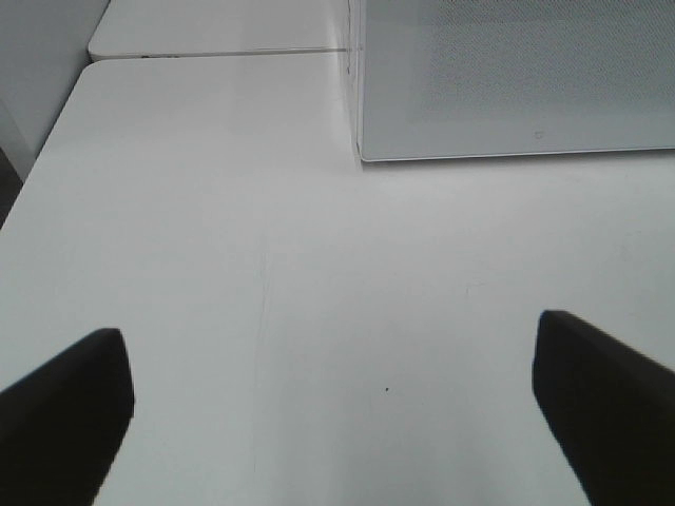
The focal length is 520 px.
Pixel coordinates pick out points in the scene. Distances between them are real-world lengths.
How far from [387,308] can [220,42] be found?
1.560 ft

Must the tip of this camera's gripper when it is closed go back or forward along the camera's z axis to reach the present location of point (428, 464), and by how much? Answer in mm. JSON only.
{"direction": "forward", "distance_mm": 222}

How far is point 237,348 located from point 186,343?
4.1 centimetres

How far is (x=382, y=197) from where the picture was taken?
0.508 m

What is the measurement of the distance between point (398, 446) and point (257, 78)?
0.474m

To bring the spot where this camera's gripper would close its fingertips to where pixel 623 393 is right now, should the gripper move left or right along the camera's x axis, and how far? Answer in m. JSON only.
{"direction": "right", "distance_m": 0.049}

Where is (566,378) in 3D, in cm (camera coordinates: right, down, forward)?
(4.7, 3.0, 10.7)

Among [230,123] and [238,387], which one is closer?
[238,387]

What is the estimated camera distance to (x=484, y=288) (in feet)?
1.421

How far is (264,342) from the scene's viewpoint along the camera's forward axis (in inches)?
15.96

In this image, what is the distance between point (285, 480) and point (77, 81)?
557 millimetres

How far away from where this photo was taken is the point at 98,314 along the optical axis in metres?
0.425

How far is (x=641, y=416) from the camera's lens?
8.4 cm

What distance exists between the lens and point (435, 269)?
44.9 cm

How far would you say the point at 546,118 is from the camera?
495 millimetres

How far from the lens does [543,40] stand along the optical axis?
43.5 centimetres

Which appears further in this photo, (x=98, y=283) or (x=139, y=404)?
(x=98, y=283)

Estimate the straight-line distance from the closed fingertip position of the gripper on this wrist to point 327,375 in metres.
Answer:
0.276

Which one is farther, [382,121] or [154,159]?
[154,159]

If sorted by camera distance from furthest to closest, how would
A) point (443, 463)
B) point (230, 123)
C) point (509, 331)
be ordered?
point (230, 123)
point (509, 331)
point (443, 463)

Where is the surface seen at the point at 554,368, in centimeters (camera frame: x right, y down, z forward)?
(4.7, 3.0, 11.3)

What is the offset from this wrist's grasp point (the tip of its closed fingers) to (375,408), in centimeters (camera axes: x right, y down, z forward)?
(2.9, 9.4, 24.8)

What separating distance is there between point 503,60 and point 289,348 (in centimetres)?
29.9

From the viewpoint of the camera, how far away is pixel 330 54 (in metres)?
0.689

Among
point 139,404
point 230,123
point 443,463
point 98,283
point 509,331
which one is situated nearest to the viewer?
point 443,463

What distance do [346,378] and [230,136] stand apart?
315 mm

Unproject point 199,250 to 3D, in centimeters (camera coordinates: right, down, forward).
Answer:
(-12.2, 1.8, 47.0)
